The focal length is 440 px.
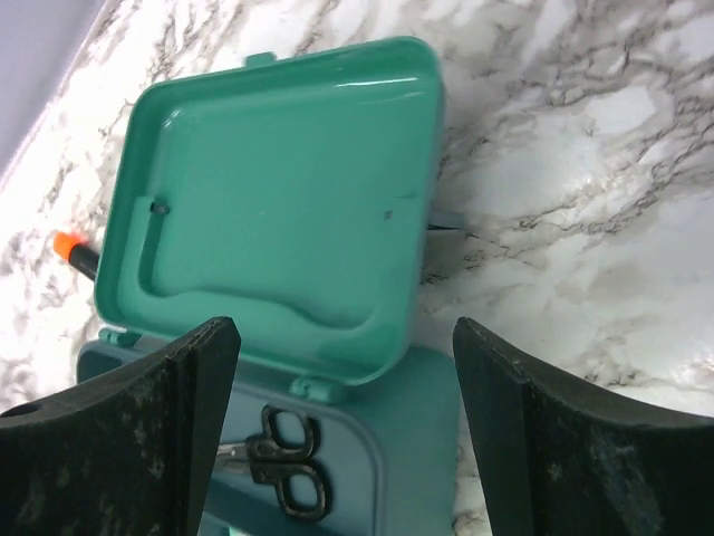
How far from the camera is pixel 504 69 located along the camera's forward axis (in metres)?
0.256

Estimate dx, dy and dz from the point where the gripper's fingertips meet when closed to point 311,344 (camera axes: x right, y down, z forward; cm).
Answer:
(-1.7, 1.6, 6.1)

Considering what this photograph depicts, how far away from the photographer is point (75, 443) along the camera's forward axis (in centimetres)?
6.7

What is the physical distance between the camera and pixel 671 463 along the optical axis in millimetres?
48

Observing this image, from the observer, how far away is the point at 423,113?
0.200 meters

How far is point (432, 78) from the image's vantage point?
19.8 cm

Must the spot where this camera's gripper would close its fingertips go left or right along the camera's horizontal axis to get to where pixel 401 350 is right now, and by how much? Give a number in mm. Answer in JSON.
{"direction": "right", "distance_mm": 23}

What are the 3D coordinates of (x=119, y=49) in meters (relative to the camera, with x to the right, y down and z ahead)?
(-0.238, -0.219, 0.427)

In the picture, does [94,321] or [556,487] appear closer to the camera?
[556,487]

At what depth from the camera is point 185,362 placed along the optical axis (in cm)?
10.7

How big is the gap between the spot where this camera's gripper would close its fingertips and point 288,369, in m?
0.064

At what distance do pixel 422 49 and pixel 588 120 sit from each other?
0.108 m

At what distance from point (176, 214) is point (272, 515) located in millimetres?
189

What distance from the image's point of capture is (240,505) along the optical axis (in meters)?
0.232

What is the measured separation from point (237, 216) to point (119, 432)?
19.2cm

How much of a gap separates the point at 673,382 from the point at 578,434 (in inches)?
8.42

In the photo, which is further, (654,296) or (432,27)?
(432,27)

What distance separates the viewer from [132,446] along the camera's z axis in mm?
83

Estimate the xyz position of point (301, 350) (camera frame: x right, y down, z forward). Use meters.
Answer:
(-0.028, 0.038, 0.211)

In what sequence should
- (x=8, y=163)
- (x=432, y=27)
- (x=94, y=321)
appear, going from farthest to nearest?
(x=8, y=163)
(x=94, y=321)
(x=432, y=27)

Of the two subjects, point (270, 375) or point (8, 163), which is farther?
point (8, 163)

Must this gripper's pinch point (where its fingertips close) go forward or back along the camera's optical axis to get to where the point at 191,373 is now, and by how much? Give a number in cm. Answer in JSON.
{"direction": "back", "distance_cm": 3.9}

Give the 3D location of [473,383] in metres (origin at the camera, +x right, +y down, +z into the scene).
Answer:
(0.032, 0.032, 0.124)

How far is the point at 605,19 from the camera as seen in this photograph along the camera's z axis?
0.752ft

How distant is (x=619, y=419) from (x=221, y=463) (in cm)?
23.3

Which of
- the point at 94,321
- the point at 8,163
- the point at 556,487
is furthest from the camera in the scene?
the point at 8,163

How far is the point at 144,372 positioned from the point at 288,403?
103mm
